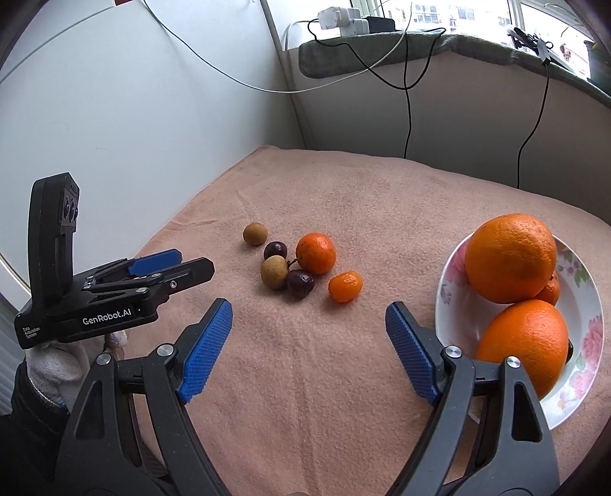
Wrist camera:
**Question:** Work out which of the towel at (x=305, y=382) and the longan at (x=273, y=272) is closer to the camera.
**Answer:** towel

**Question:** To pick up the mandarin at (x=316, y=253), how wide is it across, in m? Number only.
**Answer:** 0.034

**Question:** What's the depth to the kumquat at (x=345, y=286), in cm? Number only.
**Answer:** 17.7

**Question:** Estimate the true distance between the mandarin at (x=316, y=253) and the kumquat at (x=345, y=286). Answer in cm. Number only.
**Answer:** 3.8

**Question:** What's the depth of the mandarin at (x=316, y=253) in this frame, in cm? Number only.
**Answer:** 19.6

